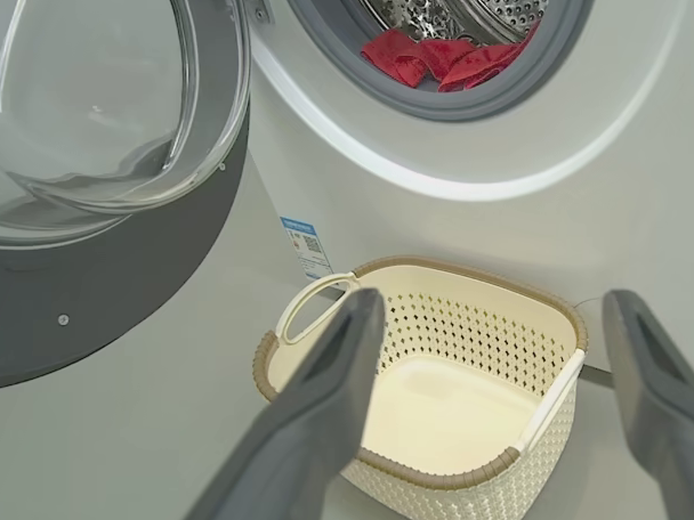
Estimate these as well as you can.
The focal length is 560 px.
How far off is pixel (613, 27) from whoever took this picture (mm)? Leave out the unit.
390

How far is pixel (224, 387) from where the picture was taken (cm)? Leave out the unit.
77.0

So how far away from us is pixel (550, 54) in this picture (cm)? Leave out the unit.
43.0

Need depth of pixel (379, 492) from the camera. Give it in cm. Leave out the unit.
50.9

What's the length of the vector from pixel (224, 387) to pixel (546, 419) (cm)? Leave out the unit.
47.6

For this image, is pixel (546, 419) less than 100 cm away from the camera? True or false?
True

